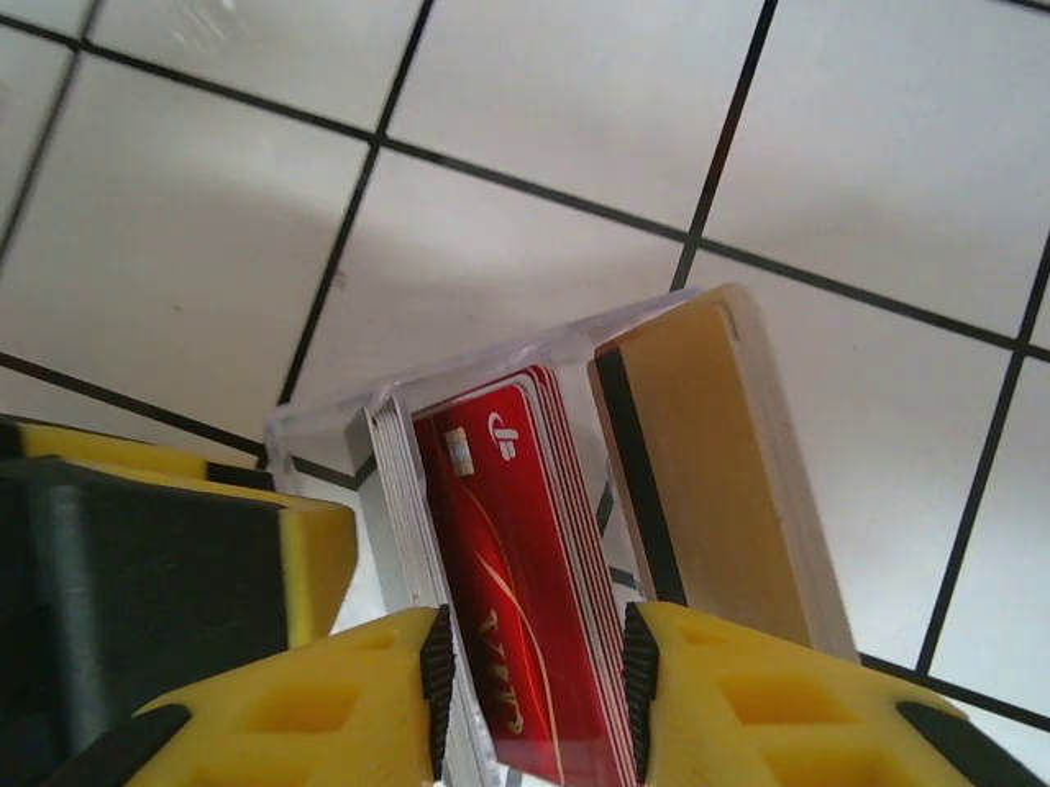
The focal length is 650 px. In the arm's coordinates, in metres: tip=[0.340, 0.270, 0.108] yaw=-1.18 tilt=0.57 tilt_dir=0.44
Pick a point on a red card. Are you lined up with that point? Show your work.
Red card: pixel (489, 492)
Going straight down, the gripper lands at: (543, 595)
Error right in the image ~ -0.010 m
Error up in the image ~ 0.020 m
Image right, in the arm's axes = (cos(yaw), sin(yaw)) = (cos(-1.18), sin(-1.18)) = (0.381, -0.925)
Image up, in the arm's axes = (-sin(yaw), cos(yaw)) = (0.925, 0.381)
Move = error right * image right + error up * image up = -0.010 * (0.381, -0.925) + 0.020 * (0.925, 0.381) = (0.015, 0.017) m
Goal = tip + move = (0.340, 0.270) + (0.015, 0.017) = (0.355, 0.287) m
Distance to move = sqrt(0.015**2 + 0.017**2) = 0.023 m
Lined up (within 0.02 m)? 0.023 >= 0.02, so no
